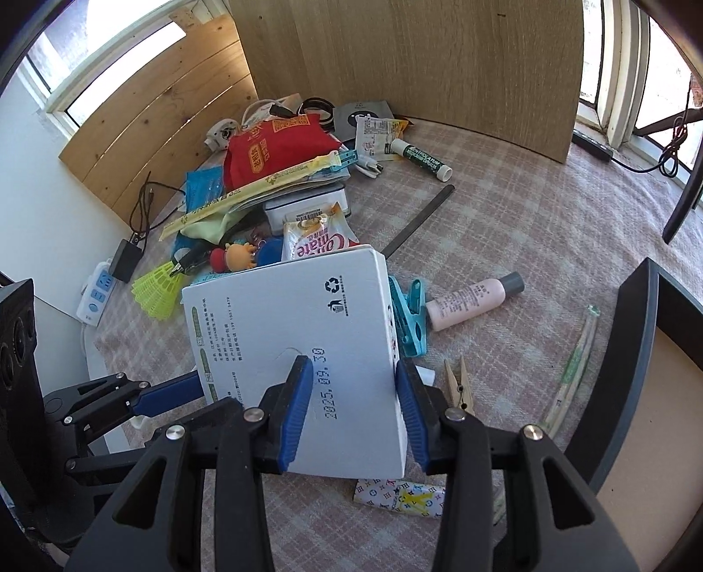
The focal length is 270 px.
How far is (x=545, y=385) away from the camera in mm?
136

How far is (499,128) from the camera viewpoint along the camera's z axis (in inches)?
8.82

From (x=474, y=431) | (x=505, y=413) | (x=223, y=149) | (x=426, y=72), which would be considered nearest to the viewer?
(x=474, y=431)

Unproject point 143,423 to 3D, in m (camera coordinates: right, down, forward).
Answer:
(-0.238, 0.148, 0.213)

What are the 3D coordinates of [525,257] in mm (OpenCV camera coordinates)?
(133, -28, 176)

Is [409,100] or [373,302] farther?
[409,100]

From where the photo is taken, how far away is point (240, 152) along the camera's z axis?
0.224 metres

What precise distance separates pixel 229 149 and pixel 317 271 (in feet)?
0.722

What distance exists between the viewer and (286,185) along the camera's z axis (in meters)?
0.199

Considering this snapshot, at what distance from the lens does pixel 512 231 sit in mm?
188

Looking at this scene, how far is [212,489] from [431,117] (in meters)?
0.454

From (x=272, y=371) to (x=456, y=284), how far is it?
5.35 inches

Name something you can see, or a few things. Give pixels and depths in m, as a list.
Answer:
- pink bottle (472, 302): 0.158 m
- white box (299, 335): 0.123 m
- checked desk (505, 229): 0.190 m

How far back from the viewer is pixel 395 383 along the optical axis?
0.116 metres

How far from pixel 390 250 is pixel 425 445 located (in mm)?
165

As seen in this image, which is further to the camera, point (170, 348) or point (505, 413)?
point (170, 348)

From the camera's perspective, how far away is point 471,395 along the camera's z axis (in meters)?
0.151

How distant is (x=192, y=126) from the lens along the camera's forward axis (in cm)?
37.8
